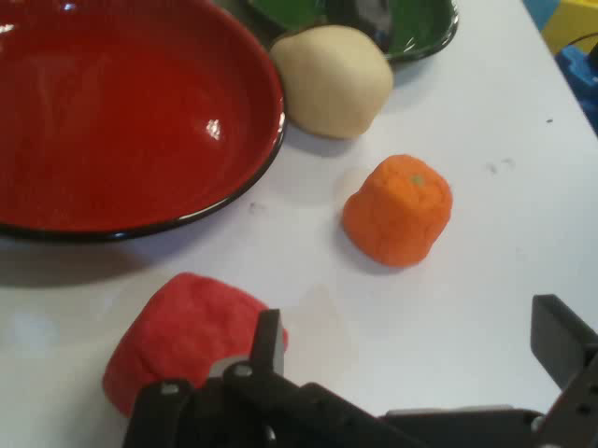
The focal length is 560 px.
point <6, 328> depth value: 0.268 m
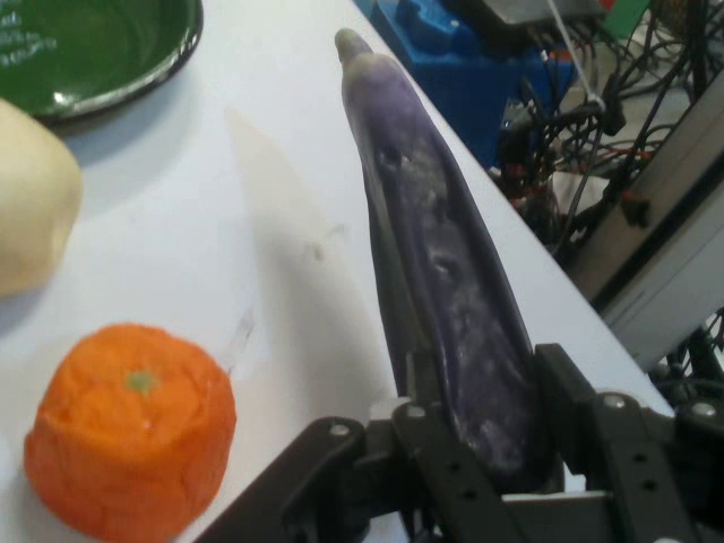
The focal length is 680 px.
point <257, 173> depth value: 0.344 m
